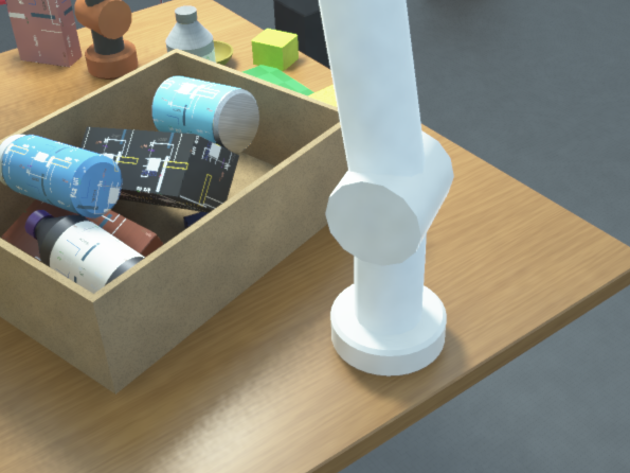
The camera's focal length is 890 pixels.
Quick check: how far is the box seen at (166,167) from the jar seen at (59,174)? No need to be exact. Write numbers in words.
eleven centimetres
Which has the lower depth value, the block seen at (275,49) or the spot at pixel (338,24)?
the spot at pixel (338,24)
Report the depth value at the jar seen at (59,174). No need to be exact. Write numbers in words.
ninety-one centimetres
Do you think the spot at pixel (622,407) or the bottle seen at (79,249) is closer to the camera?
the bottle seen at (79,249)
How far does the camera sit from the box seen at (166,167)? No need to be exact. Write numbers in words.
ninety-seven centimetres
Which has the larger depth value, the spot at pixel (190,115) or the spot at pixel (64,21)?
the spot at pixel (64,21)
From the camera's point of view, which is nearer: the spot at pixel (596,338) or the spot at pixel (118,64)?
the spot at pixel (118,64)
Q: distance between the block seen at (275,49) and the spot at pixel (190,115)? No need to be exact. Write numbers in words.
forty-one centimetres
